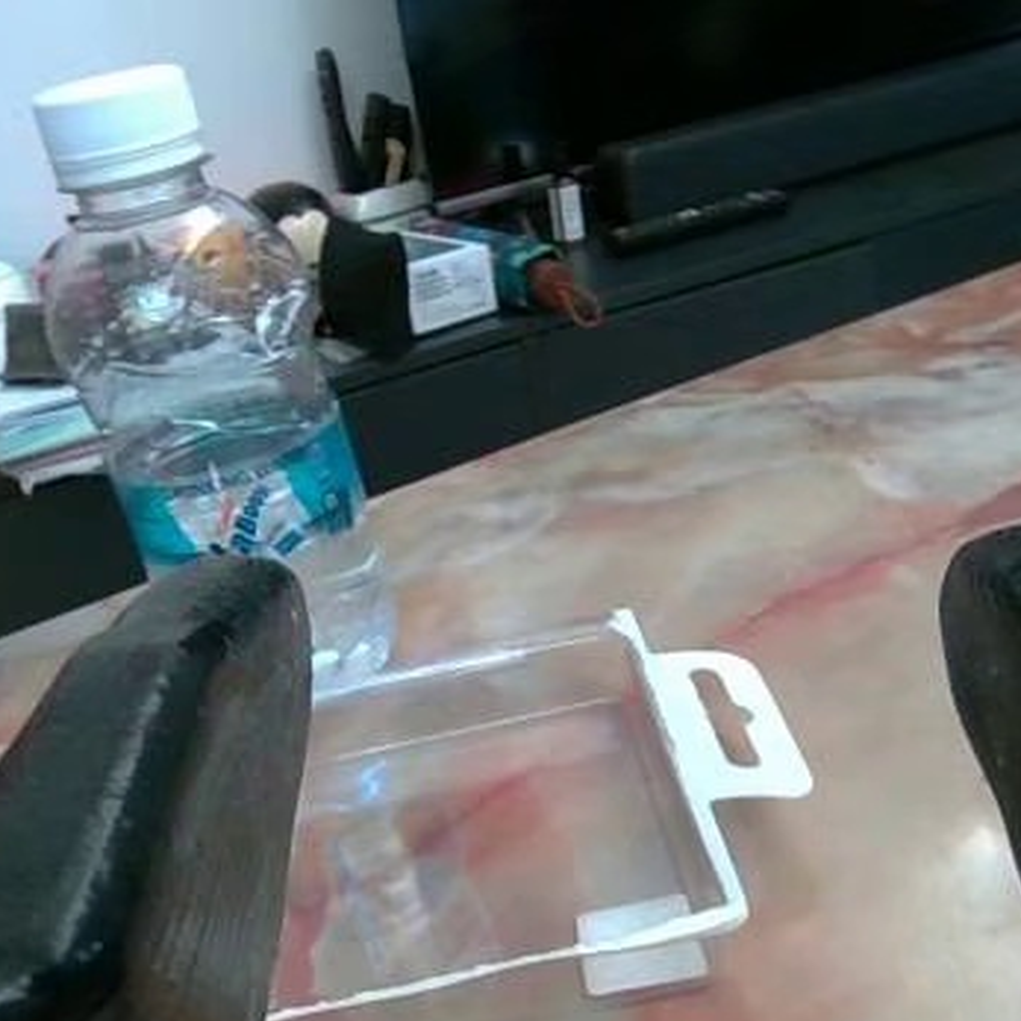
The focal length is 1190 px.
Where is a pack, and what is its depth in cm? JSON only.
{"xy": [439, 842], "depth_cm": 22.9}
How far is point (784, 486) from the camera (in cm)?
33.2
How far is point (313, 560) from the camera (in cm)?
25.5
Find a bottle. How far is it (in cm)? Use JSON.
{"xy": [222, 383], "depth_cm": 23.4}
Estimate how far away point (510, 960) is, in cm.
20.1
